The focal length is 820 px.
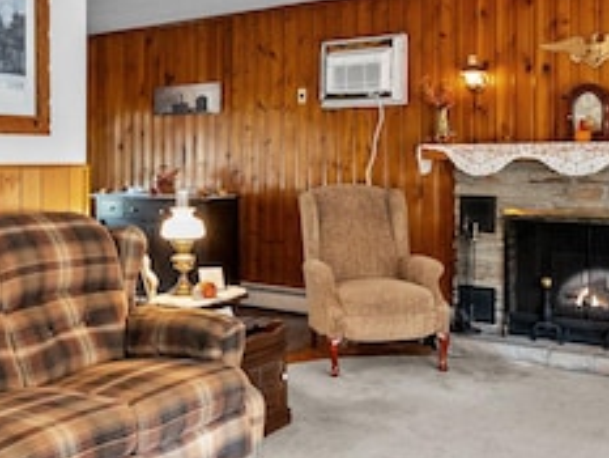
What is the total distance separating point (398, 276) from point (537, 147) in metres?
1.19

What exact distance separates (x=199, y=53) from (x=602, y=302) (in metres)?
3.86

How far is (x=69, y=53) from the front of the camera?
12.1 ft

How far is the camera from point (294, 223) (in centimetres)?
673

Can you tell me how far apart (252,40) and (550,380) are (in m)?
3.63

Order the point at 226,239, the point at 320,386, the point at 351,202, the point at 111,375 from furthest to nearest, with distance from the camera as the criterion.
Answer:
the point at 226,239
the point at 351,202
the point at 320,386
the point at 111,375

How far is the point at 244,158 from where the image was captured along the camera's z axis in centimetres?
697

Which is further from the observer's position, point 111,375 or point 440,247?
point 440,247

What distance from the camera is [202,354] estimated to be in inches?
123

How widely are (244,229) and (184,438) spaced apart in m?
4.26

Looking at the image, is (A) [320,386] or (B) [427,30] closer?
(A) [320,386]

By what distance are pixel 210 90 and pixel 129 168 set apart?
1263 millimetres

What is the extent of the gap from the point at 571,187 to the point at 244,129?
2759mm

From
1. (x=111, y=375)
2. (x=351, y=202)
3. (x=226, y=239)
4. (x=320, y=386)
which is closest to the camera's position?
(x=111, y=375)

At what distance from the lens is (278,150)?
677cm

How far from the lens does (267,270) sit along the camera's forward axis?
6.88 meters

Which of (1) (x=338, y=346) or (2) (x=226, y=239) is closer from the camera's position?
(1) (x=338, y=346)

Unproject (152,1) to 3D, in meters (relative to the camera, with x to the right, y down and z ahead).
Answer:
(-1.21, -1.80, 6.29)

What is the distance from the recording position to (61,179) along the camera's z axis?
3685mm

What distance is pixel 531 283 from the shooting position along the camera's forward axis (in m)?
5.60

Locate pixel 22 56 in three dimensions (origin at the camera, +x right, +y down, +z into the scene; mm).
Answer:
(-1250, -762, 3463)

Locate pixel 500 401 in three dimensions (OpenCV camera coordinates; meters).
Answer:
(0.99, 0.88, 4.40)

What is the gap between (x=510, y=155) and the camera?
17.8ft
